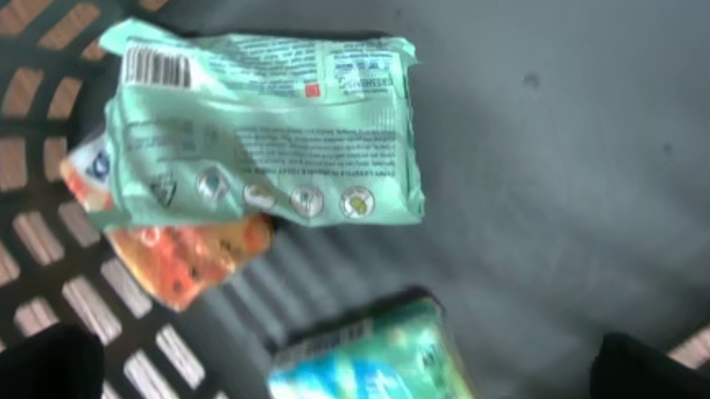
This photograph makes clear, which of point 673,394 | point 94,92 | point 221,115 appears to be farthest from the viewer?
point 94,92

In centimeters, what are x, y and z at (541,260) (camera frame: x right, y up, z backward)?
(7.9, -2.5, -22.9)

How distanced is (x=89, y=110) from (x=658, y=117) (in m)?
0.234

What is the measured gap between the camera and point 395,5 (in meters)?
0.218

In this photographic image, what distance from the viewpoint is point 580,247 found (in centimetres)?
22.7

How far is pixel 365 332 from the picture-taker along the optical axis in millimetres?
219

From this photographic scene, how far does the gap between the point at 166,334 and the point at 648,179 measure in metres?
0.206

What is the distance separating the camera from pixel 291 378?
21.7cm

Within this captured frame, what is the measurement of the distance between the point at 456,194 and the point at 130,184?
0.423ft

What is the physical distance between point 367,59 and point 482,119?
6.1cm

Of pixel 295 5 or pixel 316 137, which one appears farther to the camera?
pixel 295 5

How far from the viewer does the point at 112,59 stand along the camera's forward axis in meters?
0.212

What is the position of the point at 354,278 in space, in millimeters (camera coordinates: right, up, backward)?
(-1, -34, -235)

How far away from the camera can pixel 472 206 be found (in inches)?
8.99

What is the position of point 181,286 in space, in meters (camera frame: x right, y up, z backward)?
(-0.068, -0.034, -0.209)

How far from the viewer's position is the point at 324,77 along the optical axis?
0.191 metres

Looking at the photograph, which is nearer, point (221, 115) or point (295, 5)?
point (221, 115)

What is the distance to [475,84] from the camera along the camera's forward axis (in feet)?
0.726

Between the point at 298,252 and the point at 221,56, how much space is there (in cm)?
9.1

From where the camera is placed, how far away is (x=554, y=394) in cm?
22.9

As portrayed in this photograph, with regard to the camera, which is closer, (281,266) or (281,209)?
(281,209)

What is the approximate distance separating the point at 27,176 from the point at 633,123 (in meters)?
0.238

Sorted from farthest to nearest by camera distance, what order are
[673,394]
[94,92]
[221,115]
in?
[94,92] > [221,115] > [673,394]
